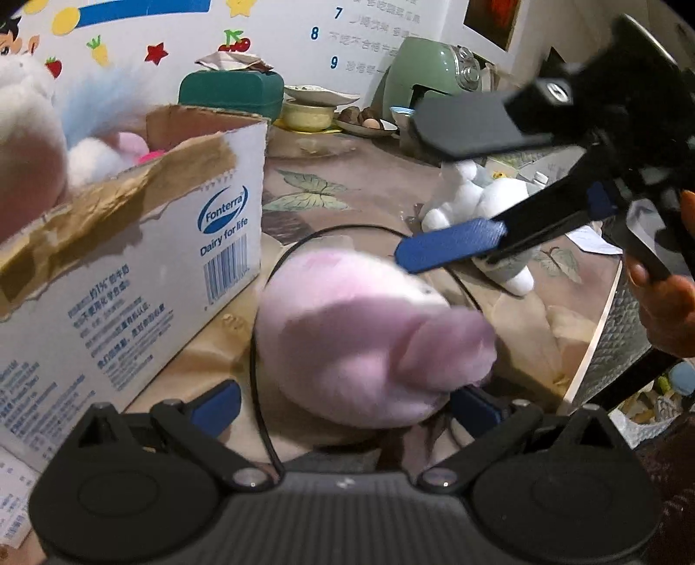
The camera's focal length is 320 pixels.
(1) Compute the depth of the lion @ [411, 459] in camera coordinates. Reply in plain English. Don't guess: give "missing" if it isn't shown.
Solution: missing
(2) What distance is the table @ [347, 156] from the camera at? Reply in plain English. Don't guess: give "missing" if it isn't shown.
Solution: Seen from the camera, the table @ [347, 156] lies at a depth of 21.8 in.
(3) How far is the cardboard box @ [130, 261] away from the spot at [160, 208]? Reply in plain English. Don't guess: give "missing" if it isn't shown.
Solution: In the real scene, the cardboard box @ [130, 261] and the spot at [160, 208] are separated by 1.2 in, point to point.
